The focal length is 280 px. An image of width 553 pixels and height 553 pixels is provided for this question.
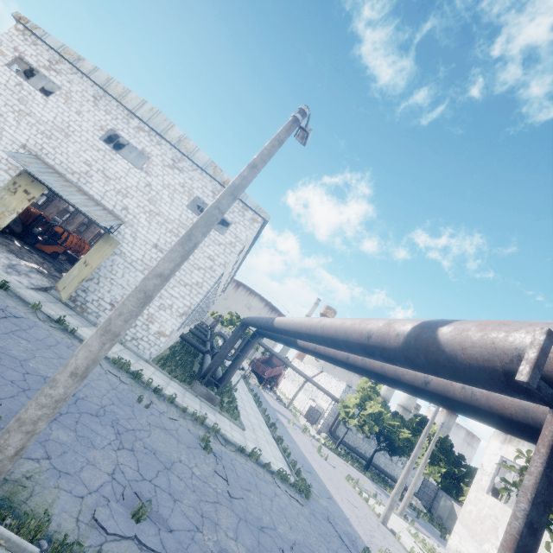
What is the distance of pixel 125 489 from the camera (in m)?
5.89

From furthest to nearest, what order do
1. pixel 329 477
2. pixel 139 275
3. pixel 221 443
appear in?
pixel 329 477, pixel 139 275, pixel 221 443

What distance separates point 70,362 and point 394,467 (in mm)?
50432

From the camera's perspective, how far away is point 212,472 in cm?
922

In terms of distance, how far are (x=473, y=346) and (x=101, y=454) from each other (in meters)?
7.96

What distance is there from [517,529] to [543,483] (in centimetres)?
29

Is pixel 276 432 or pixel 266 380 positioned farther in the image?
pixel 266 380

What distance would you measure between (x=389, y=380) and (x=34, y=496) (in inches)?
242

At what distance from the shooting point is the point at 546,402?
1673mm

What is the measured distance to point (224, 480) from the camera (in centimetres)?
920

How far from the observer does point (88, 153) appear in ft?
53.8

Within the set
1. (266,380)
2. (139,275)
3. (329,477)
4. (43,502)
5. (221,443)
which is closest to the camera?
(43,502)

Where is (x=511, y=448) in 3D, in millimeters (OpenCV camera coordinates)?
(15754, 11476, 18500)

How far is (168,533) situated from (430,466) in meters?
40.9

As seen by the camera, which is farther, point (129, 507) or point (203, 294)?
point (203, 294)

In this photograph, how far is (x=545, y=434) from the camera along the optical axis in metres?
1.65

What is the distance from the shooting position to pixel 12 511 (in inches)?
157

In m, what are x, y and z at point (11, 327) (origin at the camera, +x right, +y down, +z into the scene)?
(-8.59, 1.64, 8.97)

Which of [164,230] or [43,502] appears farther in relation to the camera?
[164,230]

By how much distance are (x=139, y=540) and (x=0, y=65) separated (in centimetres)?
2426

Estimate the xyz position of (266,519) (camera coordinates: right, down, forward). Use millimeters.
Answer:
(-316, 7725, 8781)

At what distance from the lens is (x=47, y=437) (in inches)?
231

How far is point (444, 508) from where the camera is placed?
37.1m
